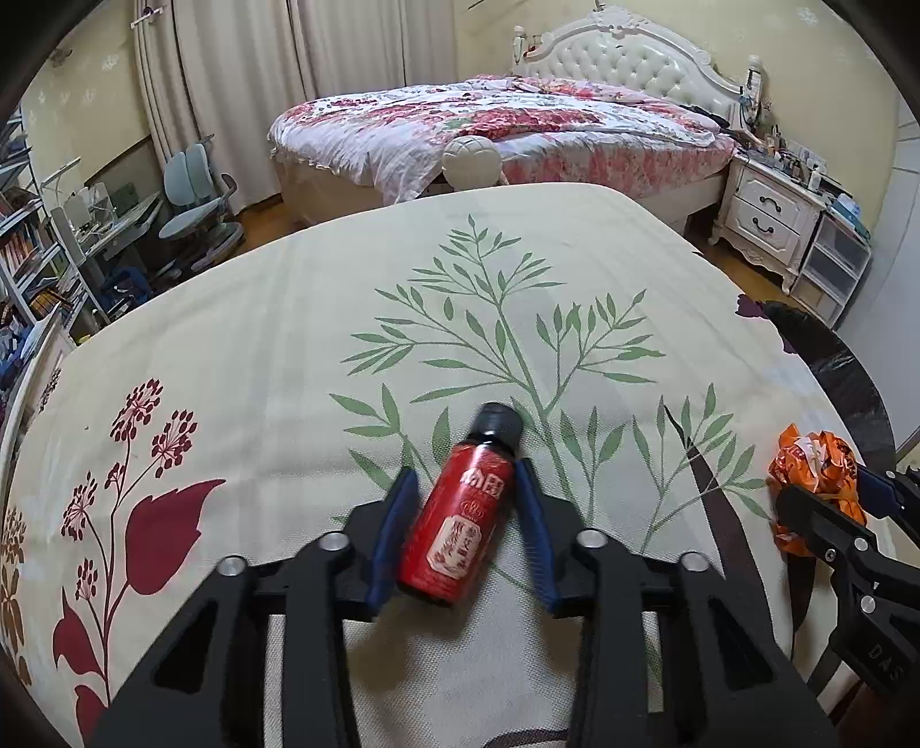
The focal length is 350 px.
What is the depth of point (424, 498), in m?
0.12
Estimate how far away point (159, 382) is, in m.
0.18
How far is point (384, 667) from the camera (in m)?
0.09
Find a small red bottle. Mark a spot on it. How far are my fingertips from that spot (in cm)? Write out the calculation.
Where the fingertips would meet: at (461, 478), depth ≈ 13.1 cm
Small red bottle: at (455, 526), depth ≈ 9.8 cm
Forward = object depth - fingertip depth = 9.8 - 13.1 = -3.3 cm
Right of the fingertips ≈ -0.2 cm
Down from the fingertips ≈ 0.6 cm
Distance = √(forward² + right² + down²) = √((-3.3)² + (-0.2)² + 0.6²) = 3.4 cm
